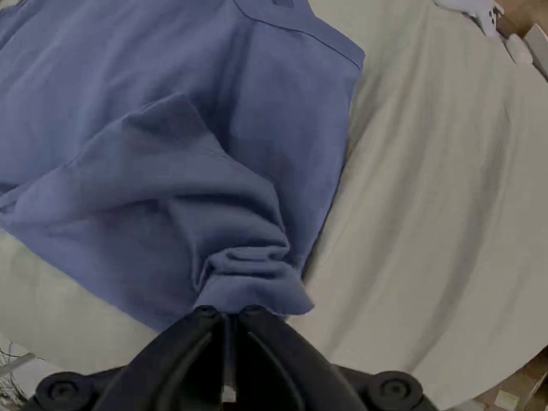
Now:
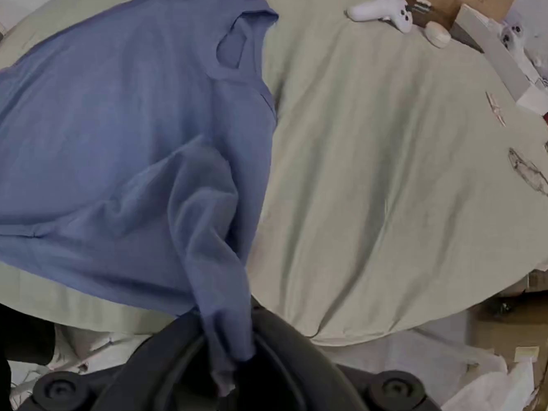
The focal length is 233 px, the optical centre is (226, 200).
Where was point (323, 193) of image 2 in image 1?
[397, 253]
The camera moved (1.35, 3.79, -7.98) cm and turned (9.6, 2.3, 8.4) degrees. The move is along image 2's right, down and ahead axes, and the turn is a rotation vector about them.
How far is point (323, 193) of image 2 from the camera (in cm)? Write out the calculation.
Same point in image 1: (397, 253)
Lens distortion: too large to triangulate
Depth by eye: about 18.2 cm
